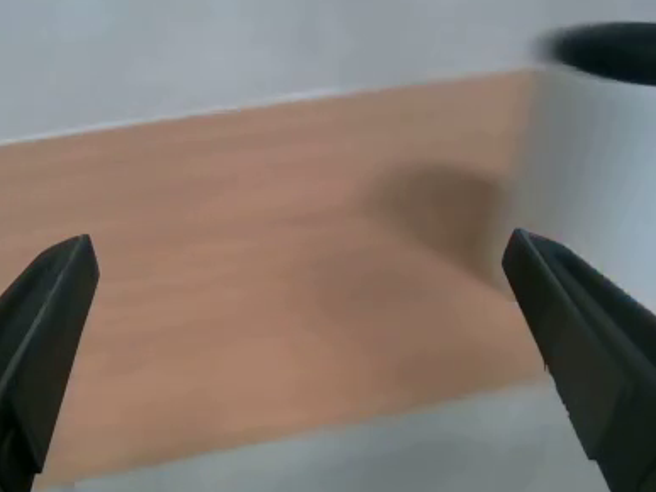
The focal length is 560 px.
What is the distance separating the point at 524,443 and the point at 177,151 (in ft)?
1.788

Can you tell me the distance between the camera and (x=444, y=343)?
453mm

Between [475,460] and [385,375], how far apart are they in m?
0.176

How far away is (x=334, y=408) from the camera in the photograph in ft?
1.314

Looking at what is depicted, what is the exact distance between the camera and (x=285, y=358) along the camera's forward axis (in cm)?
43.7

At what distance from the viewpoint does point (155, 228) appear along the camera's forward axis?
59.0 centimetres

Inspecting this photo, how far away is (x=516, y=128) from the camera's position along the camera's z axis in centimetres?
76.9

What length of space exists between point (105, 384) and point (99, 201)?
0.971 ft

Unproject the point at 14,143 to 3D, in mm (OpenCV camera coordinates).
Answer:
(-468, -155, 776)

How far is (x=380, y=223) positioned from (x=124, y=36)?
1.535ft

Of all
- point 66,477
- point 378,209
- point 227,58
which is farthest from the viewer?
point 227,58

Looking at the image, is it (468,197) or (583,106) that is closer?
(583,106)

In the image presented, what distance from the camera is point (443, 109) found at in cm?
83.2

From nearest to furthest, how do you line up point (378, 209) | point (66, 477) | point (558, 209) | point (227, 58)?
point (66, 477)
point (558, 209)
point (378, 209)
point (227, 58)

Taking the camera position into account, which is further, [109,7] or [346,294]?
[109,7]

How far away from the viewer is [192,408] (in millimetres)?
397

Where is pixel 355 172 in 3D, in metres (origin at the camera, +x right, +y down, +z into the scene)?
(0.032, -0.090, 0.685)

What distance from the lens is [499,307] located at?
1.599ft

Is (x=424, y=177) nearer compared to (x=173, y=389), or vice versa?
(x=173, y=389)

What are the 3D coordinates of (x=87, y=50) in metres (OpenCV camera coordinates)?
(-0.340, -0.278, 0.752)

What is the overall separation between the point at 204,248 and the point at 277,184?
0.476 ft

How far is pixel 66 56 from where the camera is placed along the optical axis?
749 mm

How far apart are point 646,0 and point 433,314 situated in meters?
0.844
